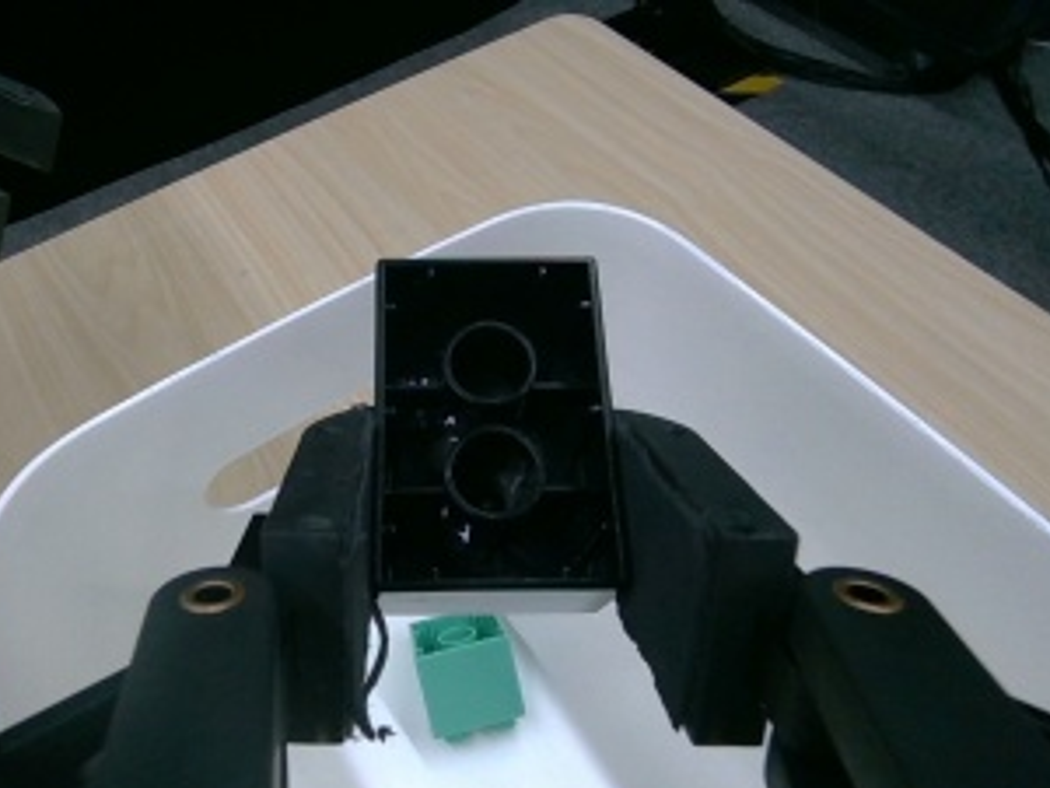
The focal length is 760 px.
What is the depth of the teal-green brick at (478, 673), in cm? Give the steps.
Physical size ≈ 3.0 cm
Edge pixels: (422, 684), (515, 666)
Size in the image = √((515 − 422)² + (684 − 666)²) = 95 px
Distance = focal length × physical size / size in the image = 760 × 3.0 / 95 = 24.0 cm
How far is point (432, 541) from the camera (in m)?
0.102
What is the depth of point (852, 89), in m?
1.445
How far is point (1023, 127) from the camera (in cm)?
134.8
